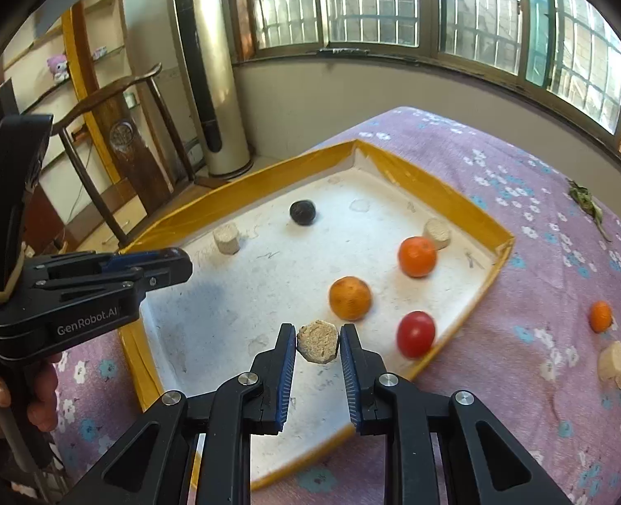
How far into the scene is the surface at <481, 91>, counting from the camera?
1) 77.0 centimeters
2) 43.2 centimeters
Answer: 1
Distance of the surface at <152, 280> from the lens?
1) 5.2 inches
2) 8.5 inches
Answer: 1
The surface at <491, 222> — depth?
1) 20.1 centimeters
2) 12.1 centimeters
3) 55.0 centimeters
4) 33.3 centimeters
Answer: 1
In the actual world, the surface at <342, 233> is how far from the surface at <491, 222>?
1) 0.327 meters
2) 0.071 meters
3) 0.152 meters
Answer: 3
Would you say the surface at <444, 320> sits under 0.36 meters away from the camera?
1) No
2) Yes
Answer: 2
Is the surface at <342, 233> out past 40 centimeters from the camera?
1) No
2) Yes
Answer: 1
